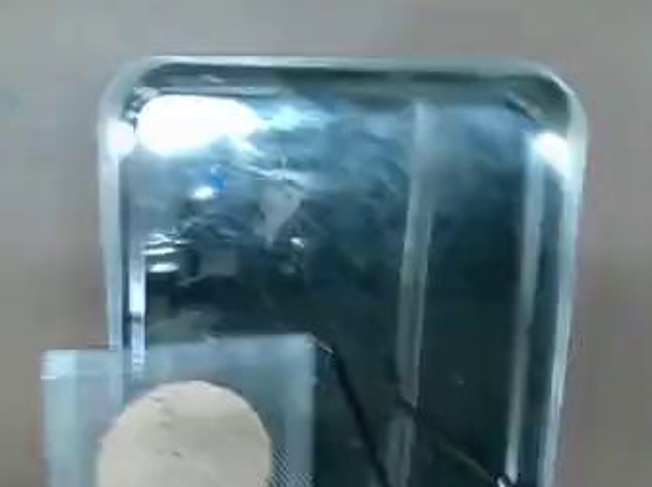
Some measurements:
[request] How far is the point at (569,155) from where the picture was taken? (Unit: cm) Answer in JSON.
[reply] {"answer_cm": 33.9}
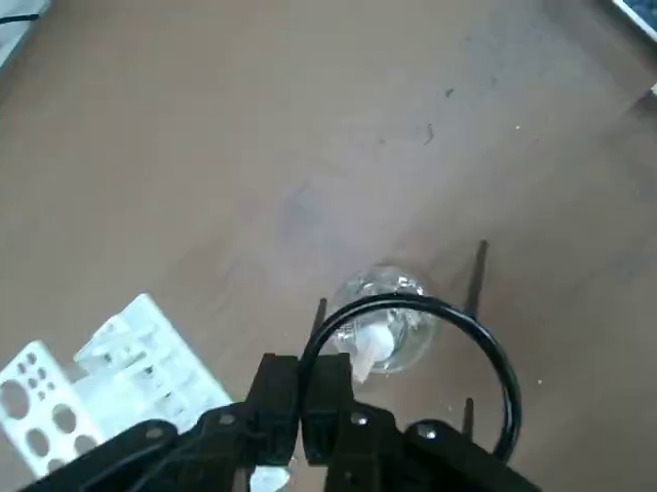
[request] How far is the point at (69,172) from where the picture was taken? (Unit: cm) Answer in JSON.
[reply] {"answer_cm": 37.8}
